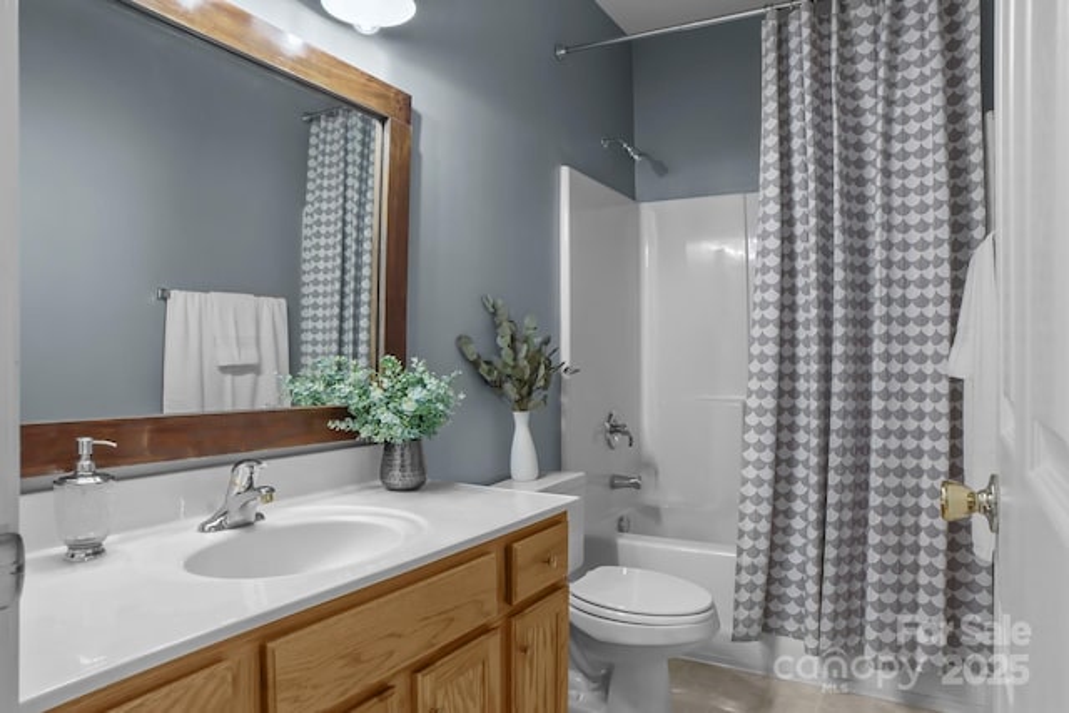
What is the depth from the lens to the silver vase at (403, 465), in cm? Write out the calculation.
Edges: (403, 441), (403, 491)
Actual size across the line of sight ≈ 11.9 cm
Size in the image = 491 - 441 = 50 px
Focal length ≈ 700 px
Distance from the camera = focal length * actual size / size in the image = 700 * 11.9 / 50 = 166.6 cm
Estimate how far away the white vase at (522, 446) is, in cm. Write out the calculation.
Edges: (520, 410), (525, 482)
Actual size across the line of sight ≈ 23.2 cm
Size in the image = sqrt((525 - 520)^2 + (482 - 410)^2) = 72 px
Distance from the camera = focal length * actual size / size in the image = 700 * 23.2 / 72 = 225.6 cm
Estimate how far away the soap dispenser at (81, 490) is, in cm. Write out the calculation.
Edges: (87, 436), (77, 561)
Actual size across the line of sight ≈ 19.5 cm
Size in the image = sqrt((87 - 77)^2 + (561 - 436)^2) = 125 px
Distance from the camera = focal length * actual size / size in the image = 700 * 19.5 / 125 = 109.2 cm
